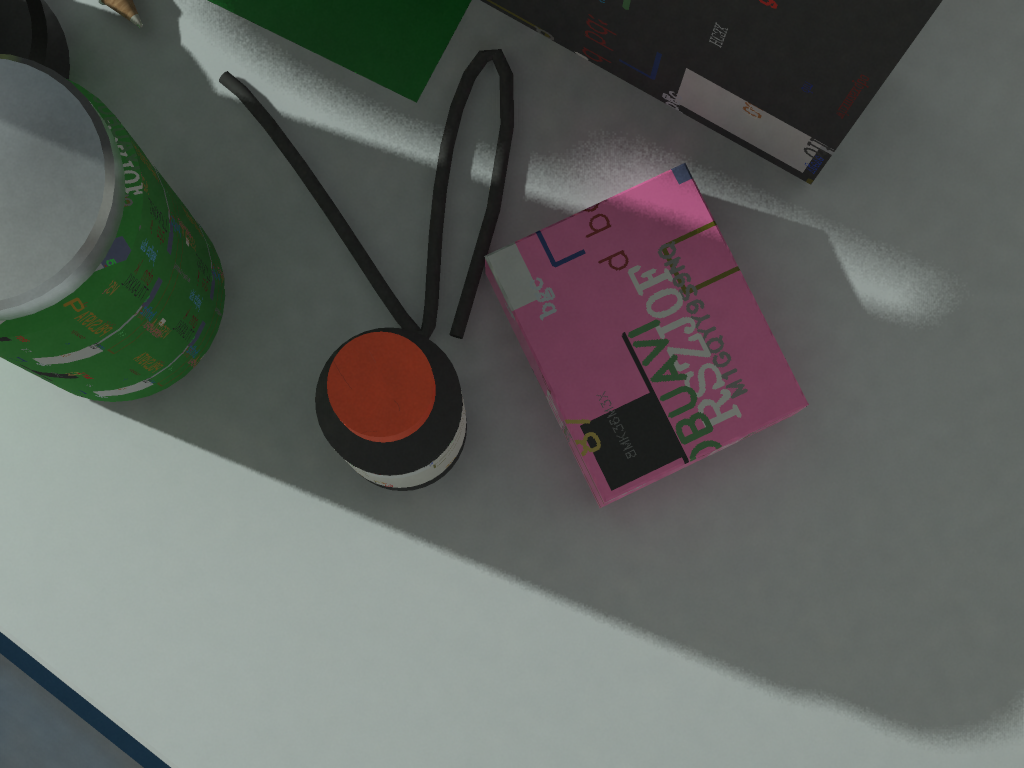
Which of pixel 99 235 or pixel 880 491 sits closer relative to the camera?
pixel 99 235

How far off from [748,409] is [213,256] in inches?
7.32

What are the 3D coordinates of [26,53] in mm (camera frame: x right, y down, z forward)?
(-162, -110, 513)

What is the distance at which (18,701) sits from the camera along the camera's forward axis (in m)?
1.274

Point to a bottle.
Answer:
(392,408)

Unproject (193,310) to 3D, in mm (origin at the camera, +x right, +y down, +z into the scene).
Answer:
(-101, -23, 489)

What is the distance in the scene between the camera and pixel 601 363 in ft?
1.658

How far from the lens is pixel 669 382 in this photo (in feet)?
1.655

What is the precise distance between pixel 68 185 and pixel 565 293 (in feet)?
0.584

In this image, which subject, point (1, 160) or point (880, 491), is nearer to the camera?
point (1, 160)

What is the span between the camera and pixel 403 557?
0.524 m

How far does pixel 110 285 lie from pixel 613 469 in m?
0.176

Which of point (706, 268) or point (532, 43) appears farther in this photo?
point (532, 43)

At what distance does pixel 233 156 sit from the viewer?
1.786 ft

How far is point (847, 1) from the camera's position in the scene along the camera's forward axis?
406 mm

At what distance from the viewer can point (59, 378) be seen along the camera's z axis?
1.559 ft

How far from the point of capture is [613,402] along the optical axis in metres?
0.503

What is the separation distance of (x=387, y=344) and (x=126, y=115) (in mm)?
174
